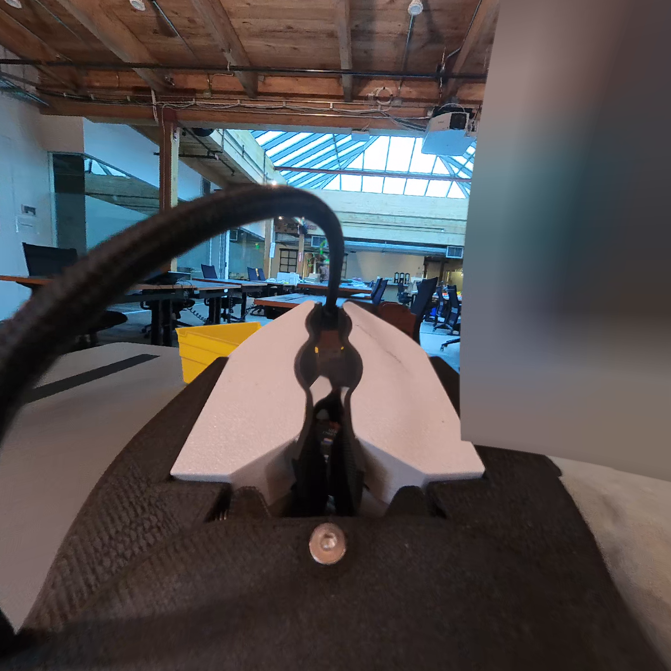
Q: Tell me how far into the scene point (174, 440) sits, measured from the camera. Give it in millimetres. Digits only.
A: 70
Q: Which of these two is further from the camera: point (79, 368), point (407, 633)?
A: point (79, 368)
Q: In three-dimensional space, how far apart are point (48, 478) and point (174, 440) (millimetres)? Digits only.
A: 347
